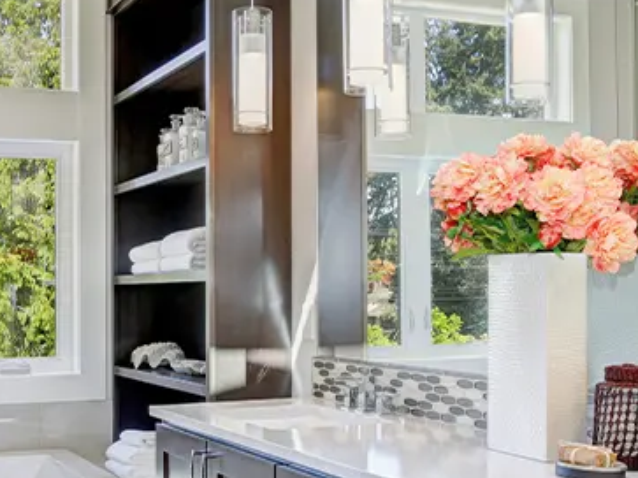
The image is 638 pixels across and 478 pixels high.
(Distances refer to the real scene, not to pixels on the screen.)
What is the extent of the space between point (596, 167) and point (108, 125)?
8.70ft

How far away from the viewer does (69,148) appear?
13.9 feet

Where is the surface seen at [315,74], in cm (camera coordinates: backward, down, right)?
(-323, -47, -2)

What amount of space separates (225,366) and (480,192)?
1.42 meters

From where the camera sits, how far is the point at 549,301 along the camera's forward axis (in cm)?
207

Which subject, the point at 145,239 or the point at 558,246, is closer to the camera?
the point at 558,246

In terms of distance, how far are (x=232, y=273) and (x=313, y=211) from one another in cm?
30

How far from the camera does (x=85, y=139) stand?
423cm

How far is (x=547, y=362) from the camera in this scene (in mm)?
2067

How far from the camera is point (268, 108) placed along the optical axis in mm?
2674

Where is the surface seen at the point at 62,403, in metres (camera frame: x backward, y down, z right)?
(-4.17, 0.63, -0.98)

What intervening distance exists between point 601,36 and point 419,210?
2.53ft

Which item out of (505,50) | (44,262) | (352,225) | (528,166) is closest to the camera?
(528,166)

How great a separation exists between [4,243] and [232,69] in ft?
5.08

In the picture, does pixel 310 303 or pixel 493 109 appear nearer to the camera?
pixel 493 109

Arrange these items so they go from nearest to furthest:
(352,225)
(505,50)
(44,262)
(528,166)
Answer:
(528,166) → (505,50) → (352,225) → (44,262)

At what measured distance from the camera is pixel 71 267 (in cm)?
424

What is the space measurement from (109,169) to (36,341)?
721 millimetres

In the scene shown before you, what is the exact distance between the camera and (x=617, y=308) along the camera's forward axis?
2.16m

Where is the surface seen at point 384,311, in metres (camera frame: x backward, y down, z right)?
(-2.97, 0.20, 0.17)

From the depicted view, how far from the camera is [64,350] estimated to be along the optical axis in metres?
4.23

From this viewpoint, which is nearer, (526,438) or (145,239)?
(526,438)

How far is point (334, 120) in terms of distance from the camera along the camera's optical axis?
3159mm
